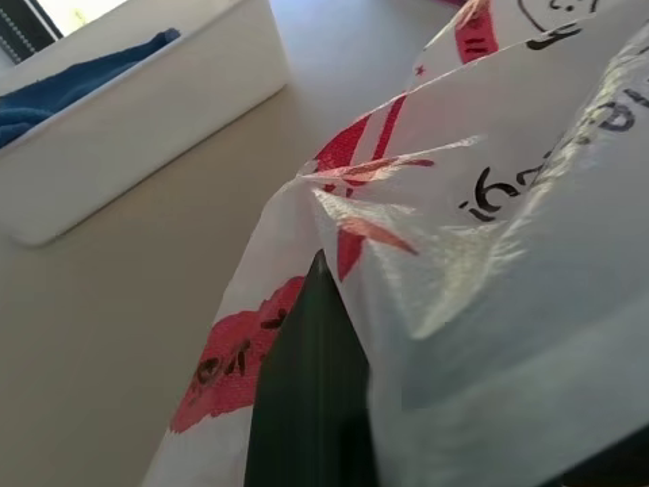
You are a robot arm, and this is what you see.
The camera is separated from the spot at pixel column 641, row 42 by 8 cm.
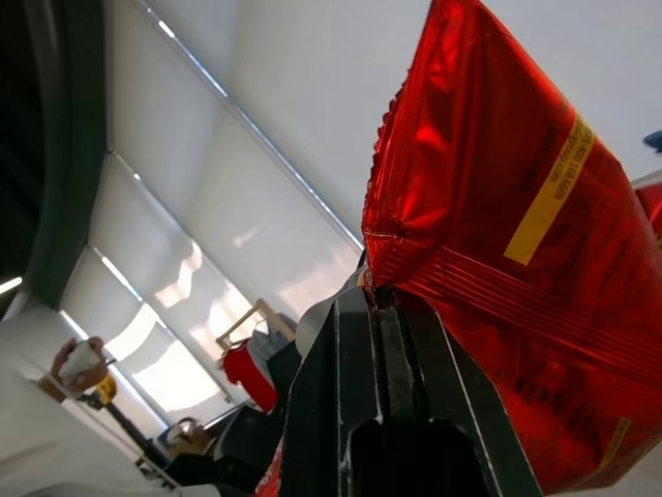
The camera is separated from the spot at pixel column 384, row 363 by 7 cm.
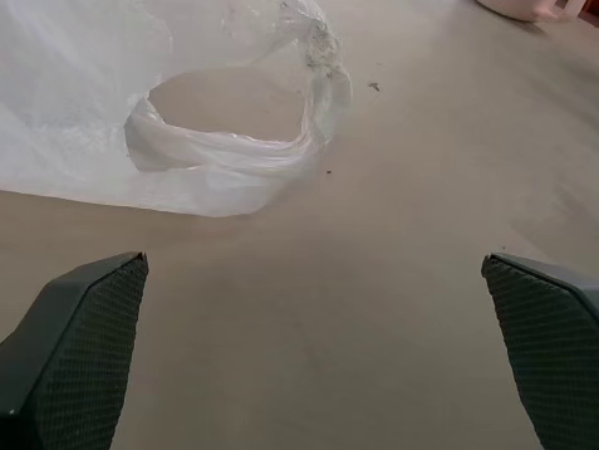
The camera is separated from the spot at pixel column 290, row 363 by 14 cm.
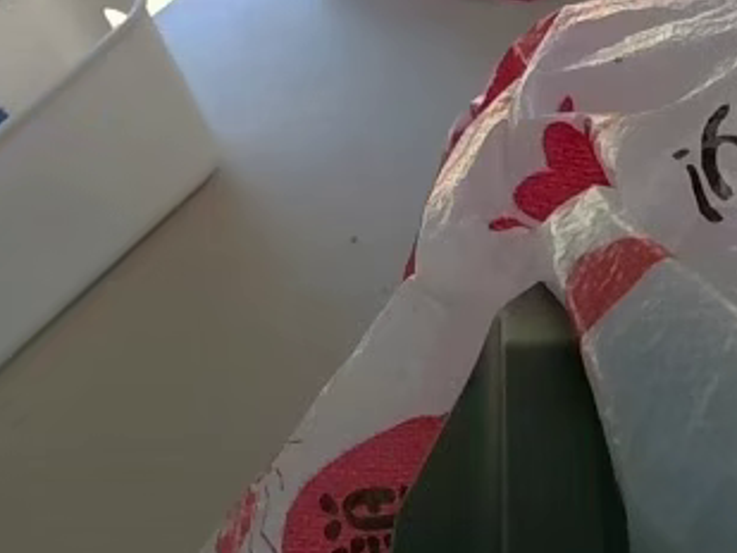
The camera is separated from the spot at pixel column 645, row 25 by 12 cm.
